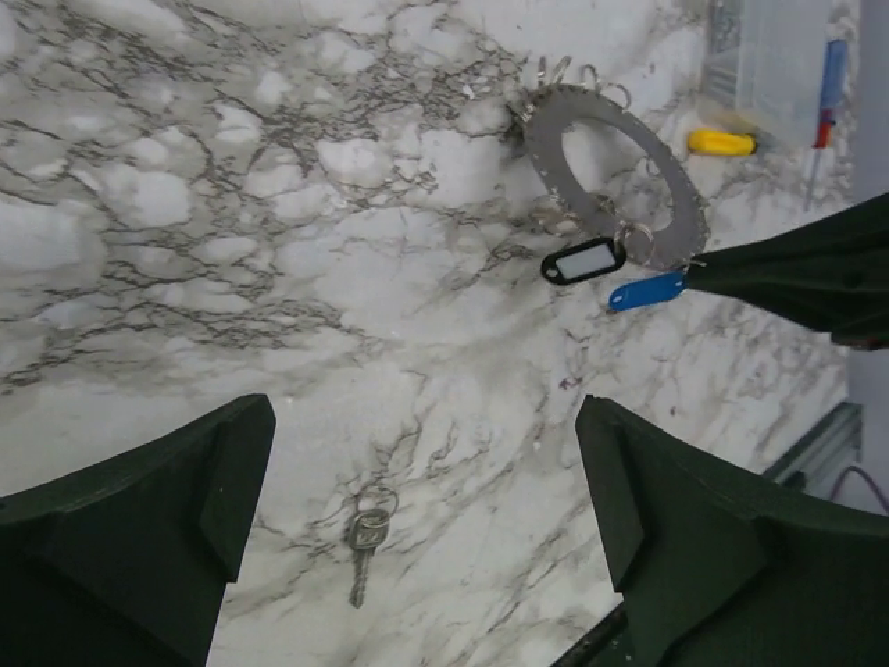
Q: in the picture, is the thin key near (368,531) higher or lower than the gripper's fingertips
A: lower
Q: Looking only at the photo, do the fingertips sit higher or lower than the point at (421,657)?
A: higher
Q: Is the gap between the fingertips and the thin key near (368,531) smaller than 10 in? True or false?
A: true
